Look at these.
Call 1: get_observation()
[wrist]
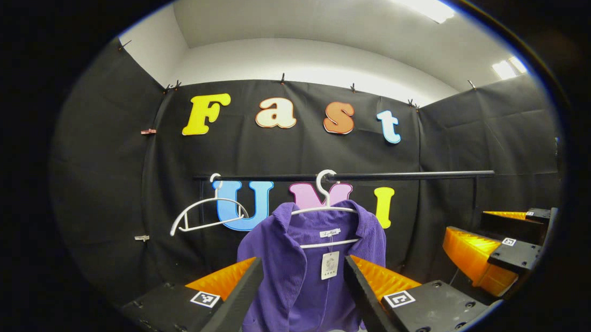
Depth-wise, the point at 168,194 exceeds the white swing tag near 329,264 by 44.1 cm.
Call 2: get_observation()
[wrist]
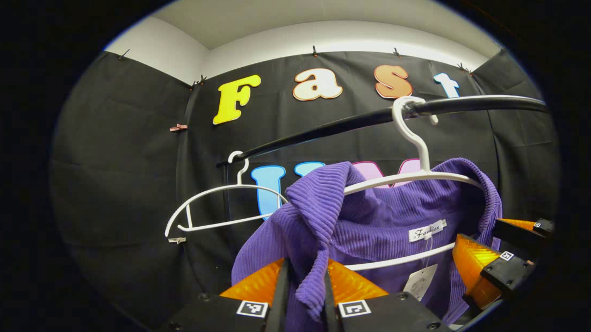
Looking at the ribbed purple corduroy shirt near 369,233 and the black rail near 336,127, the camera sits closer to the ribbed purple corduroy shirt.
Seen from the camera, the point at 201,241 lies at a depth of 80.4 cm.
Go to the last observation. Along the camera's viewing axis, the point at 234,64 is 99.1 cm out.
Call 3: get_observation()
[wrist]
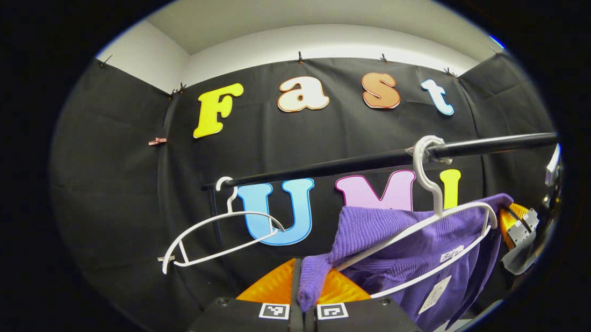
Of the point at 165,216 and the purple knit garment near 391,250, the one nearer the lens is the purple knit garment near 391,250.
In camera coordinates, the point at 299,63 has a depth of 81.3 cm.
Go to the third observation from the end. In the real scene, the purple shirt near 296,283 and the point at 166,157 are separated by 103.3 cm, point to point.
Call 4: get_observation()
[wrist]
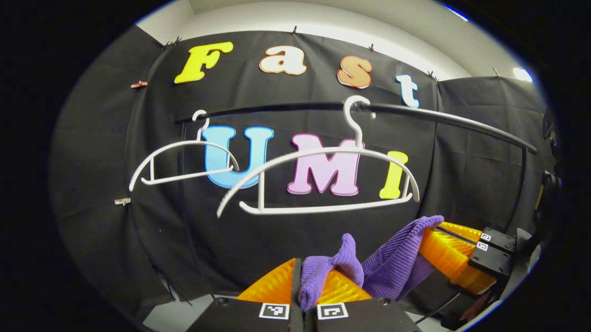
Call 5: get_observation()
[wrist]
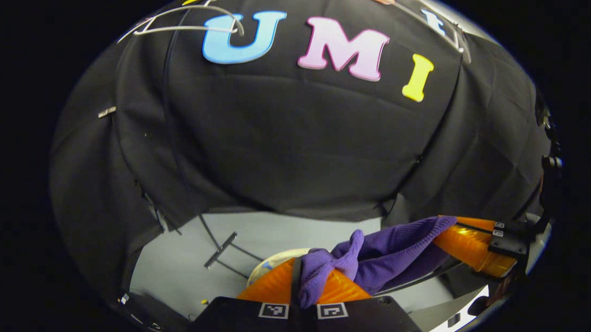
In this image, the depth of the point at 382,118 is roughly 72.5 cm.
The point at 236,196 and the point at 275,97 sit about 66.7 cm from each other.
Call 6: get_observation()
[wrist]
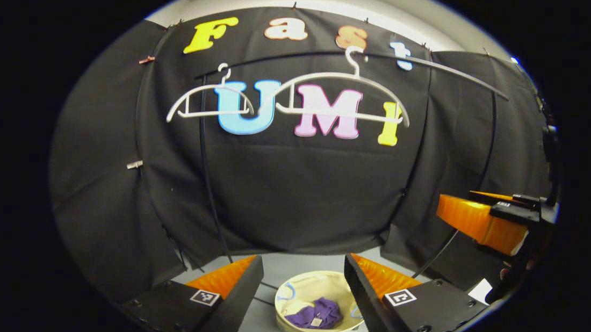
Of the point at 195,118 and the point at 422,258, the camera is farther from the point at 422,258.
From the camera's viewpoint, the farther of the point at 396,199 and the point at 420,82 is the point at 396,199.
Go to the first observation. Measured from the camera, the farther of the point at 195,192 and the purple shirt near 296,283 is the point at 195,192.
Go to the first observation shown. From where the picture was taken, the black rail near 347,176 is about 37.2 cm away.
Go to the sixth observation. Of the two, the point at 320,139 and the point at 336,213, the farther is the point at 336,213.
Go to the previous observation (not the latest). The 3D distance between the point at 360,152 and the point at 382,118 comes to 23.0 cm.
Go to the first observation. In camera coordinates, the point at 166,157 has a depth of 84.2 cm.
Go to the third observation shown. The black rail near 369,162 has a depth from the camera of 17.6 cm.
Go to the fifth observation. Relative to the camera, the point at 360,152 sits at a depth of 83.8 cm.
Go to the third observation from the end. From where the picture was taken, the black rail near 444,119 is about 17.8 cm away.
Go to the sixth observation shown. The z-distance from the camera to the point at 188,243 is 93.8 cm.
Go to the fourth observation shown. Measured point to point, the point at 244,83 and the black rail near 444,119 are 80.1 cm apart.
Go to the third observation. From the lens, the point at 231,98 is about 79.1 cm away.
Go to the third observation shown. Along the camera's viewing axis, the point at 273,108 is 75.8 cm out.
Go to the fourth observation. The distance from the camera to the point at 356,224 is 85.6 cm.
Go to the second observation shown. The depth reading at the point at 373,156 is 65.8 cm.
